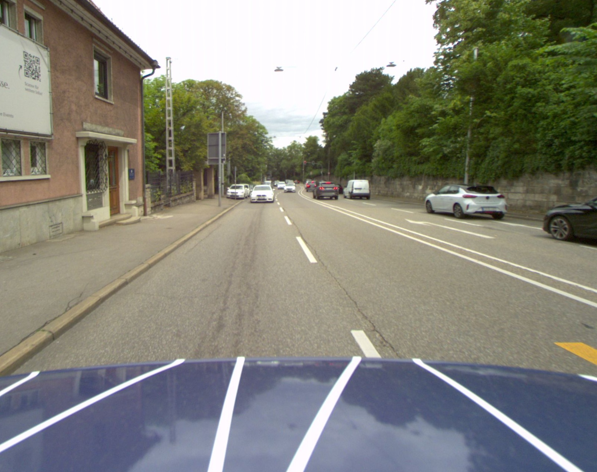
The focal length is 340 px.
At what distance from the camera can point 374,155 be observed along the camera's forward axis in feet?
124

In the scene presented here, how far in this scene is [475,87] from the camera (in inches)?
730

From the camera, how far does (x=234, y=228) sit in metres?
12.7

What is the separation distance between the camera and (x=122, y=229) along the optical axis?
10601 mm

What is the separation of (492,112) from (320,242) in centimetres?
1446

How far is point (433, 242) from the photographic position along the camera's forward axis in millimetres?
9696

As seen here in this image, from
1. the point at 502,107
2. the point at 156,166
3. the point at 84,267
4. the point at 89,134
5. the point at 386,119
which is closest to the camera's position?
the point at 84,267

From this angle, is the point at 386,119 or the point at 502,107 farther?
the point at 386,119

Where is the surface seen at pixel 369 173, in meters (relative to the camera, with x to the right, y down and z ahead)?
(7.87, -7.36, 41.05)

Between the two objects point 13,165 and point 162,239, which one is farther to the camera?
point 162,239

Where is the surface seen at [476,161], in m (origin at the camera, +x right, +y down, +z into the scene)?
(9.49, -4.21, 20.34)

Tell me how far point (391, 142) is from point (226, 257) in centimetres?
2908

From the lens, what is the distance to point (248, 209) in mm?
20919

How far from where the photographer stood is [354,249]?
8.53 metres

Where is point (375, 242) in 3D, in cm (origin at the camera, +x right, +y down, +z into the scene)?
(189, 12, 950)

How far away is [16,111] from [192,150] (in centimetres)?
2002

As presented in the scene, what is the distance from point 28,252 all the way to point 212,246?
4.28 m

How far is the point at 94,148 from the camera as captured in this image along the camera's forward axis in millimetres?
9656

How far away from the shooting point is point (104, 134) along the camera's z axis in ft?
32.7

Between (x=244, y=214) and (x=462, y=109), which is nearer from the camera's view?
(x=244, y=214)

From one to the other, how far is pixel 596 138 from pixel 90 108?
55.8 feet

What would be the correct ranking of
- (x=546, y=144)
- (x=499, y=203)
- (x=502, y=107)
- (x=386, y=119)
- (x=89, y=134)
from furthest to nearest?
1. (x=386, y=119)
2. (x=502, y=107)
3. (x=546, y=144)
4. (x=499, y=203)
5. (x=89, y=134)

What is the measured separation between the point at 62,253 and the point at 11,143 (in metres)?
2.56
